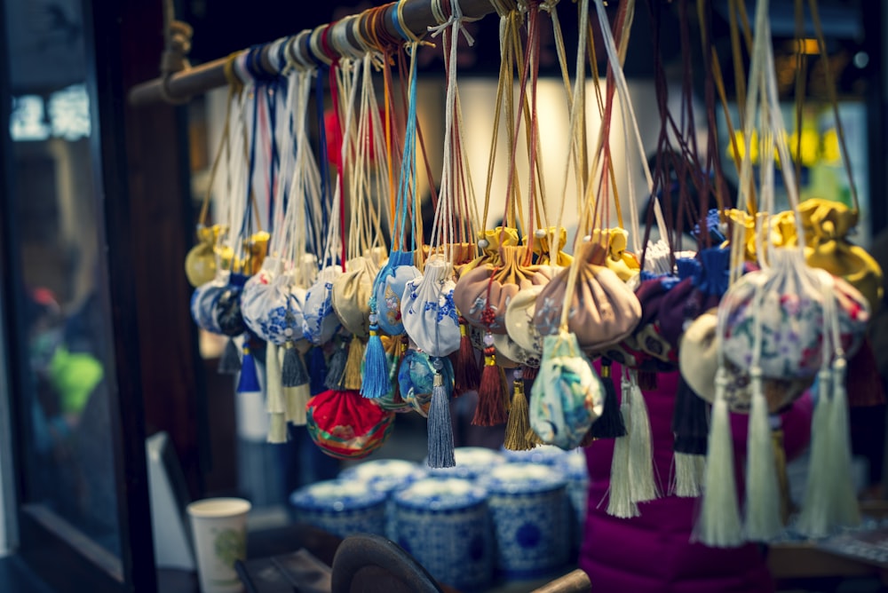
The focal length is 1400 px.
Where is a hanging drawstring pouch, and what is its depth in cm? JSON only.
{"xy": [348, 286], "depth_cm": 121.7}
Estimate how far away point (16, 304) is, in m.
2.04
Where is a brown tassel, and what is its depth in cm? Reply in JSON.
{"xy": [490, 392], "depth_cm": 109.8}
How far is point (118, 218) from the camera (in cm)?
153.9
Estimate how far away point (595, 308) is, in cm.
98.2
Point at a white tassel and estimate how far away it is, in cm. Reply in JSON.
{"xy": [720, 481], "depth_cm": 89.6}
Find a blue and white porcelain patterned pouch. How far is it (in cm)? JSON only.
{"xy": [565, 393], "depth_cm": 96.0}
